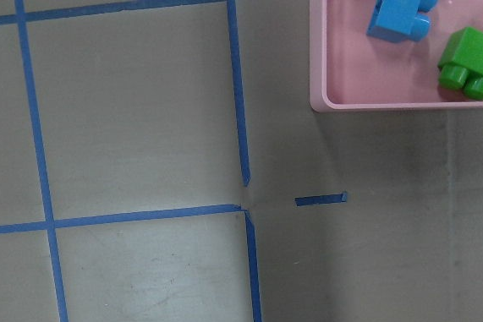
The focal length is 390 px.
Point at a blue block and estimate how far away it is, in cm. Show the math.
Position in the image: (397, 21)
Endpoints: (370, 21), (430, 21)
Apparent span = 430 - 370 = 60 px
Real span ≈ 6.0 cm
Distance = focal length × real span / apparent span = 390 × 6.0 / 60 = 39.0 cm
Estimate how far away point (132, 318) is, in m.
0.489
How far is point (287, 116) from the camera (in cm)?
45.6
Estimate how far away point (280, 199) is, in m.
0.468
